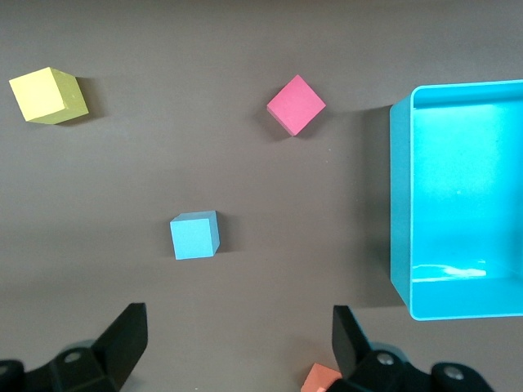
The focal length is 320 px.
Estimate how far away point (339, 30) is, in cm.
47.9
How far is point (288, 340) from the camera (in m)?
0.566
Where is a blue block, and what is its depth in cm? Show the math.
Position in the image: (194, 233)
Edges: (172, 237), (218, 232)
Span in pixels = sqrt((218 - 172)**2 + (237 - 232)**2) = 46 px
Real span ~ 7.3 cm
Distance = focal length * real span / span in pixels = 320 * 7.3 / 46 = 50.8 cm
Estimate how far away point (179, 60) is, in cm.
49.1
